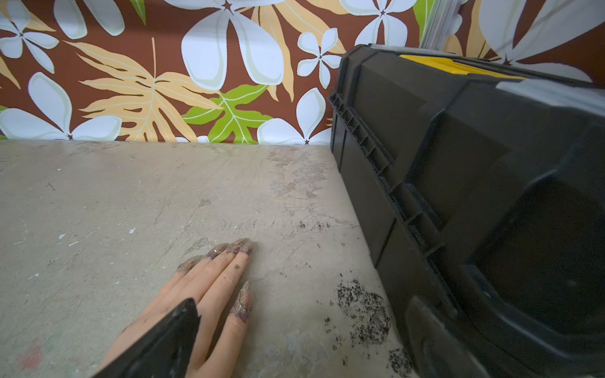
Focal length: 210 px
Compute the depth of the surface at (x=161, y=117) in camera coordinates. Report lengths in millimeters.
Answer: 449 mm.
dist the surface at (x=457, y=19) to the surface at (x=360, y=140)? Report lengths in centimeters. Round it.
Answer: 33 cm.
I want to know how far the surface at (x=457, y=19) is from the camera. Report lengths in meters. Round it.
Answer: 0.38 m.
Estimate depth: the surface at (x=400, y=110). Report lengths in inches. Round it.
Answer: 7 in.
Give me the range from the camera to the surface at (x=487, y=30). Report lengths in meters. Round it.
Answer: 0.32 m.
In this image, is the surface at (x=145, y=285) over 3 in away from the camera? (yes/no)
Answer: Yes.
